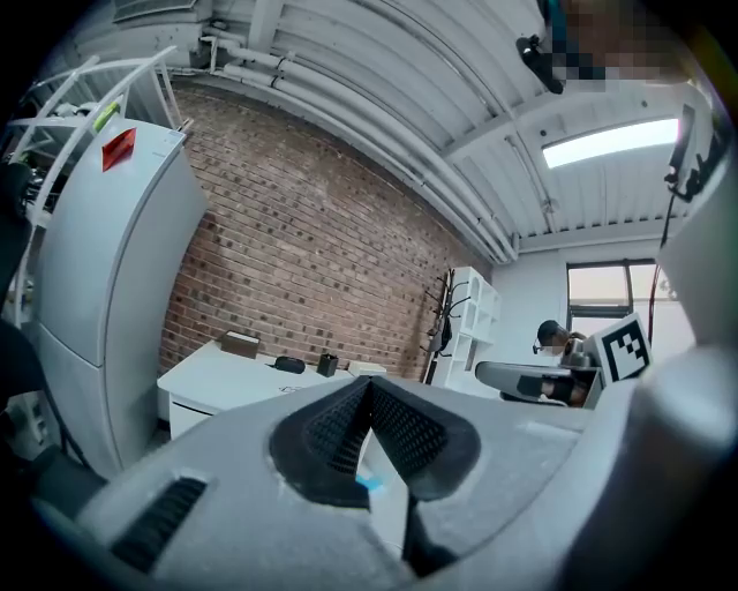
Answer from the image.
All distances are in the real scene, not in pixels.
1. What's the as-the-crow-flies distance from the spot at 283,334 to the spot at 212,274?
about 56.7 cm
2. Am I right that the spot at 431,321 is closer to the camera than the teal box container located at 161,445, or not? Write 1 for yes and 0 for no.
not in view
